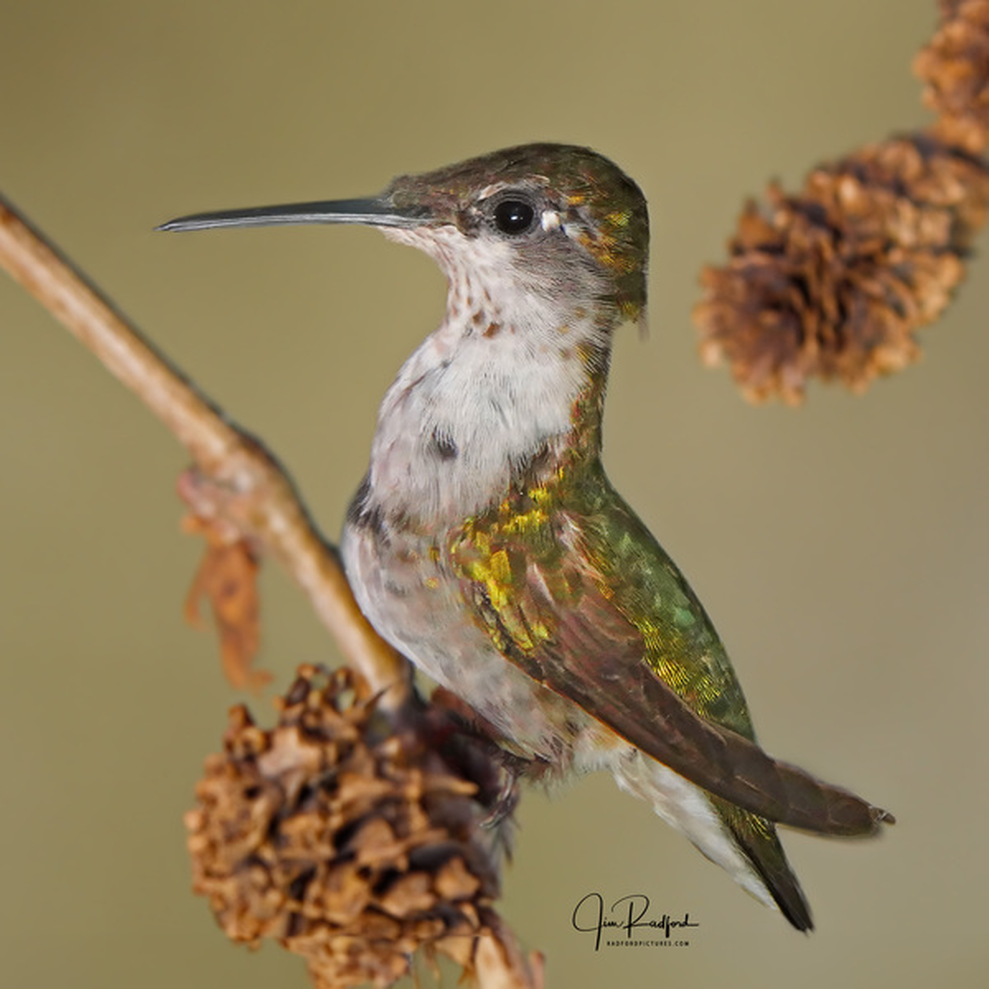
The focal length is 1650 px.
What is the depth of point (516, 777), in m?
0.136
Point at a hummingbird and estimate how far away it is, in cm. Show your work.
Position in the image: (549, 513)
Opposite edges: (417, 177), (800, 928)
Span in pixels = sqrt((800 - 417)^2 + (928 - 177)^2) = 843 px
Real span ≈ 6.5 cm
Depth = focal length * real span / span in pixels = 1650 * 6.5 / 843 = 12.7 cm
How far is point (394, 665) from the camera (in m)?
0.134
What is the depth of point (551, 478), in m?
0.128
